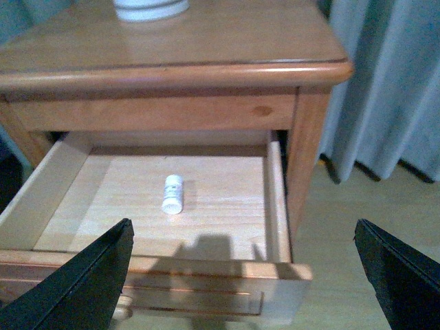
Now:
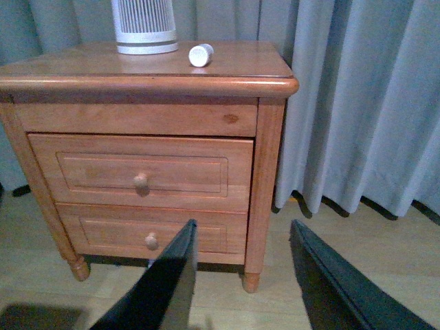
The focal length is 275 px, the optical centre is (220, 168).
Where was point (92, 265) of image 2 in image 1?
hidden
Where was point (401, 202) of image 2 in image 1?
out of view
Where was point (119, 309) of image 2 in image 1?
on the gripper
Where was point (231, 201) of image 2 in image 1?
hidden
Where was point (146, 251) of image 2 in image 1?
hidden
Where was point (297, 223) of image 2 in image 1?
on the gripper
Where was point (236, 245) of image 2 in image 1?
hidden
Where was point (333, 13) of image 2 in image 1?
out of view
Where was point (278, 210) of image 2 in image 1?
hidden
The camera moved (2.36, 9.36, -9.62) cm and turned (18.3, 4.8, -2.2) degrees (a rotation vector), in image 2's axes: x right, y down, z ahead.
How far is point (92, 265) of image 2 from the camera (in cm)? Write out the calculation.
Match in image 1: hidden, so can't triangulate
Depth by eye ≈ 73.6 cm
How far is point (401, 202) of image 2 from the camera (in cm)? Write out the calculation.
Match in image 1: out of view, so can't triangulate
Depth by eye ≈ 84.1 cm
